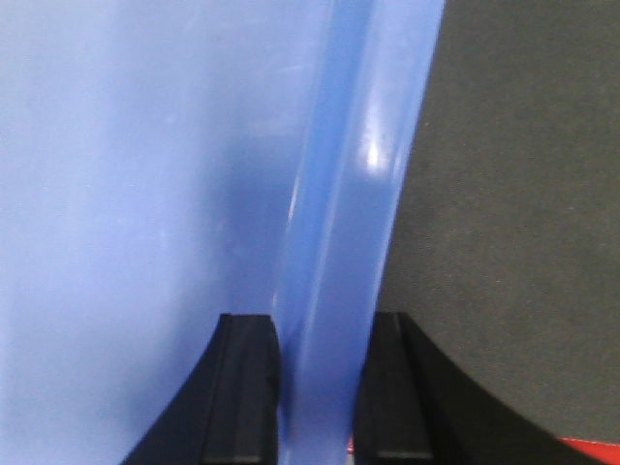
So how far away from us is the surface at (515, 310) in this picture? Somewhere near 0.321 meters.
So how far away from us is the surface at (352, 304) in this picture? Somewhere near 0.101 meters.
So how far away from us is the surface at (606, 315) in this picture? Somewhere near 0.303 meters.
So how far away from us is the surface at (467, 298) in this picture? Somewhere near 0.336 meters.
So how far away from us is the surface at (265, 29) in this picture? Somewhere near 0.154 meters.
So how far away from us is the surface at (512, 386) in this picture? Somewhere near 0.315 meters.
